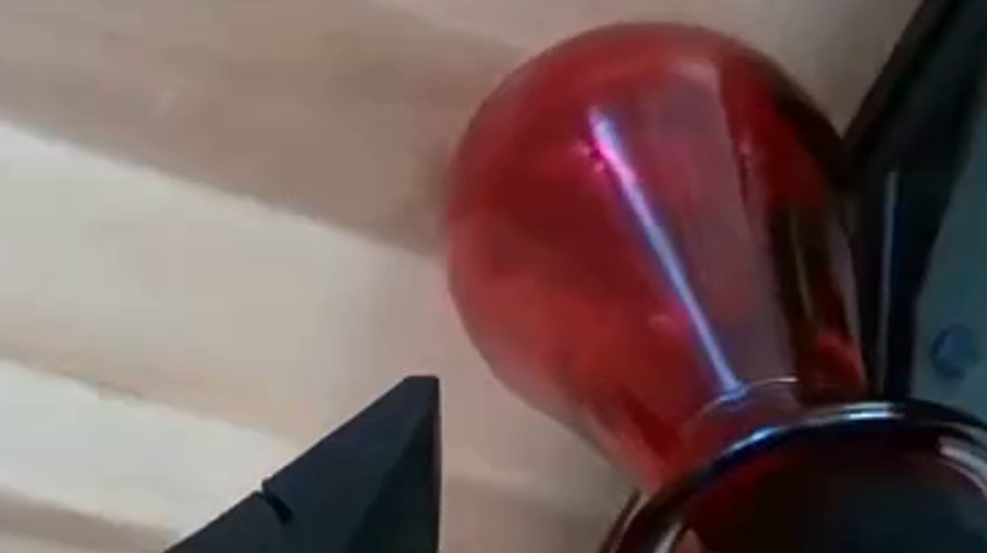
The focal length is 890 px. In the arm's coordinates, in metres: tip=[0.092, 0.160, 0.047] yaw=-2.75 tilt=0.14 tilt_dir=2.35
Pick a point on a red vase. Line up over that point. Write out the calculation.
Red vase: pixel (650, 284)
Where the gripper would land: (595, 409)
Error right in the image: about 0.008 m
Error up in the image: about 0.013 m
Image right, in the arm's axes = (cos(yaw), sin(yaw)) = (cos(-2.75), sin(-2.75)) = (-0.924, -0.382)
Image up, in the arm's axes = (-sin(yaw), cos(yaw)) = (0.382, -0.924)
Move = error right * image right + error up * image up = 0.008 * (-0.924, -0.382) + 0.013 * (0.382, -0.924) = (-0.002, -0.015) m
Goal = tip + move = (0.092, 0.160) + (-0.002, -0.015) = (0.090, 0.145) m
Length of the move = sqrt((-0.002)^2 + (-0.015)^2) = 0.015 m
Already lined up (within 0.02 m)? 0.015 < 0.02, so yes
